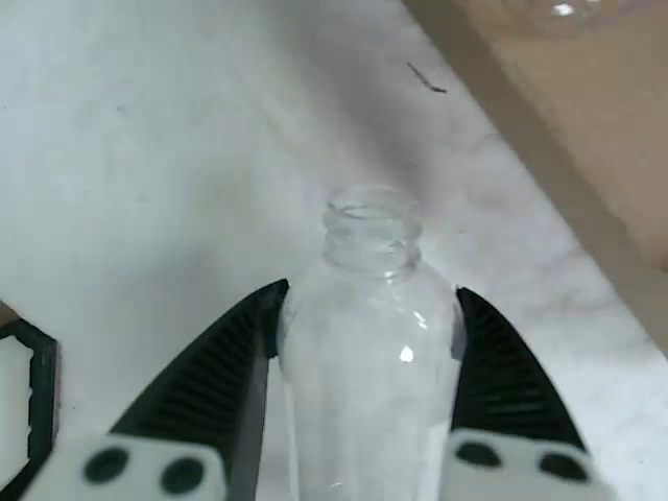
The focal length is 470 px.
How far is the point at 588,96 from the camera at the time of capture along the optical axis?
142 millimetres

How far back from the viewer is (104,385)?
0.579ft

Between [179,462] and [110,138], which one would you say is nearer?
[179,462]

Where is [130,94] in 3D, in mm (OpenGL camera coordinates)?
(-70, 52, -156)

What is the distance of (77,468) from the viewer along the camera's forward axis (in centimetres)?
7.3

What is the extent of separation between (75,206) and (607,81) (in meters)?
0.18

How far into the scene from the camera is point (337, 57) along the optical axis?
149 mm

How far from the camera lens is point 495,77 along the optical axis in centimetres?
14.4

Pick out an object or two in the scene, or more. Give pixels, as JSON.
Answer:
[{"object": "clear open-necked bottle", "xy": [365, 387]}]

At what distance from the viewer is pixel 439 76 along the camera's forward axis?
0.15m

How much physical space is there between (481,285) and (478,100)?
2.33 inches

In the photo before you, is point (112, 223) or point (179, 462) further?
point (112, 223)

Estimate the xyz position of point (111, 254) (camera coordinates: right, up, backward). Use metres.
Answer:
(-0.083, -0.001, -0.168)

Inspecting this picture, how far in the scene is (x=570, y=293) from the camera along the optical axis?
0.16 meters

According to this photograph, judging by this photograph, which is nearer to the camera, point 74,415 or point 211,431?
point 211,431

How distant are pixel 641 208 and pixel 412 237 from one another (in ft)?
0.23

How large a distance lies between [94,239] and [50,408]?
2.68 inches

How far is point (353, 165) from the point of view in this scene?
15.4cm
